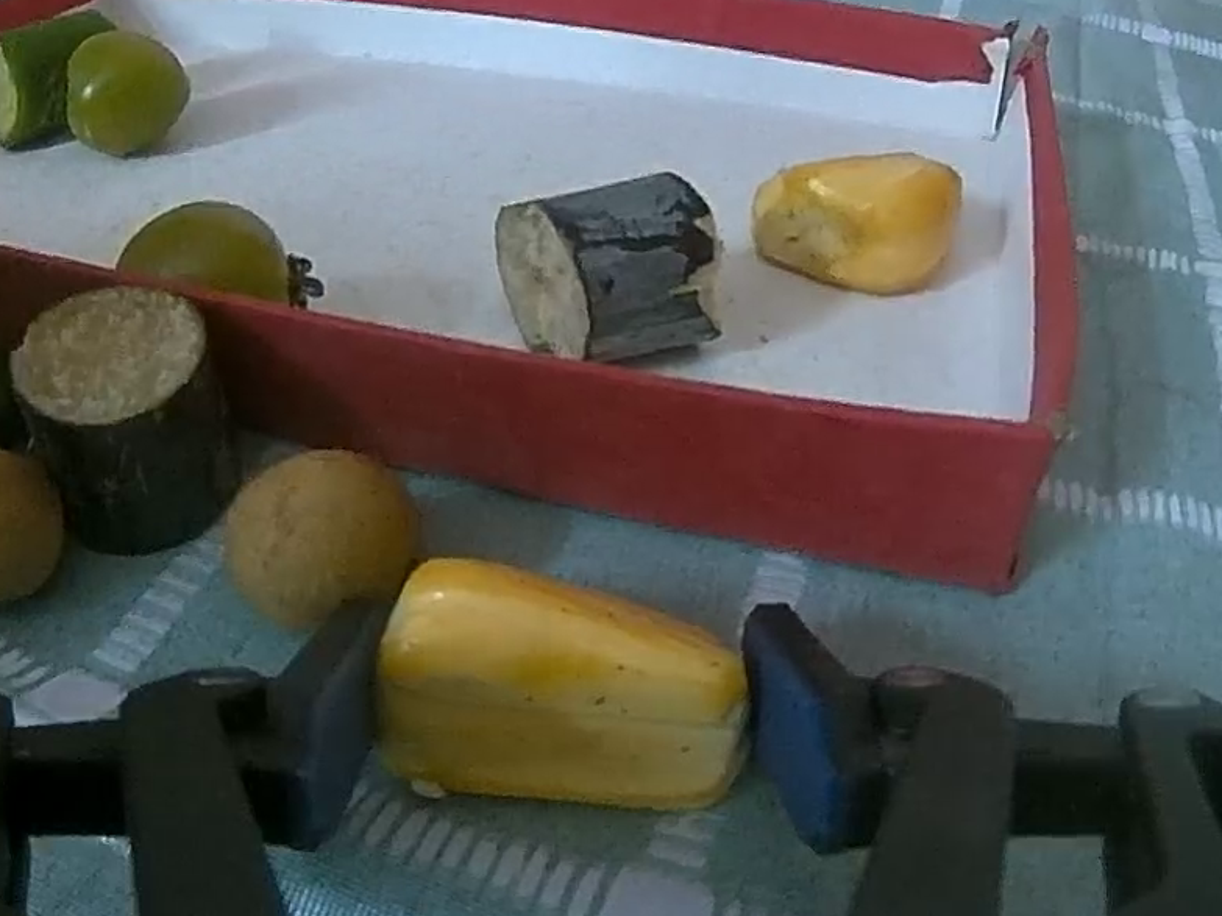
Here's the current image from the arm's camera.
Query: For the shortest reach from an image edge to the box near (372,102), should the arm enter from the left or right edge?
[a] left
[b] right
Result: [a]
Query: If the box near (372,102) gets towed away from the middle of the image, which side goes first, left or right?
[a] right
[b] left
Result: [b]
